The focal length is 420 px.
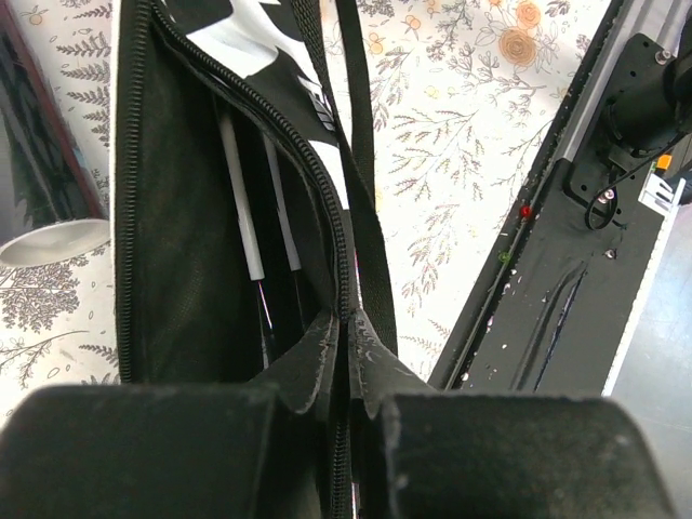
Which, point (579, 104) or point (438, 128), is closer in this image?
point (438, 128)

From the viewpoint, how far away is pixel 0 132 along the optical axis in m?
0.238

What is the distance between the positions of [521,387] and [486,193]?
0.168 m

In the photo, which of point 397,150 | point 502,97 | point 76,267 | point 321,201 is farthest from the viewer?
point 502,97

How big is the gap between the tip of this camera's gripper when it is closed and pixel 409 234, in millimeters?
211

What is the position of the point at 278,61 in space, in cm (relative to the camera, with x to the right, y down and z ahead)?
(-2.9, -8.4, 17.4)

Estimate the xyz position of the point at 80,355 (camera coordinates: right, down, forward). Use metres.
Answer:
(-0.183, 0.063, 0.286)

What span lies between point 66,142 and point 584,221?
1.360ft

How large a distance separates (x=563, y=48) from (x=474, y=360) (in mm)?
321

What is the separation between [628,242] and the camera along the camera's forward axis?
38.7cm

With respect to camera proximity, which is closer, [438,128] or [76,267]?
[76,267]

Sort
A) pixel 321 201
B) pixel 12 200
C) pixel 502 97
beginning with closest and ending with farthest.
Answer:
1. pixel 321 201
2. pixel 12 200
3. pixel 502 97

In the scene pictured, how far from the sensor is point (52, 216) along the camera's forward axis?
0.237m

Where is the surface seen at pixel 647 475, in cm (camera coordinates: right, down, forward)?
(2.2, 1.5, 3.0)

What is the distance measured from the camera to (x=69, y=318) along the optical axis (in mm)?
288

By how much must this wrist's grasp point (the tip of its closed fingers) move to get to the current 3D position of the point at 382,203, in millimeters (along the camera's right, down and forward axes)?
(30, -68, 198)

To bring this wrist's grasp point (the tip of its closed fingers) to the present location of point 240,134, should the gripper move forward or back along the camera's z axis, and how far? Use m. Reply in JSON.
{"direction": "forward", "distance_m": 0.034}

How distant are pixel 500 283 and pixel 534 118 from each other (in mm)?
163

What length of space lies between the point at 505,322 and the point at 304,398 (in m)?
0.316

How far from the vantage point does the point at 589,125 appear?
39.7 cm

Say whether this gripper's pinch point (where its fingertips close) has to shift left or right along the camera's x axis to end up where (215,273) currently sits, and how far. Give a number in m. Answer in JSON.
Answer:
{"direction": "left", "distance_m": 0.059}

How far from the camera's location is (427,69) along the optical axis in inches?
14.83

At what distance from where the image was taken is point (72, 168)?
259 mm

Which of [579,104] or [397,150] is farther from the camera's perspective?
[579,104]

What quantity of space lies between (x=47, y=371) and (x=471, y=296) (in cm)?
31.8

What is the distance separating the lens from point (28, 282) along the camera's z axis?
0.936 ft

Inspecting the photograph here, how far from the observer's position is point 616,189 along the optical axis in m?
0.389
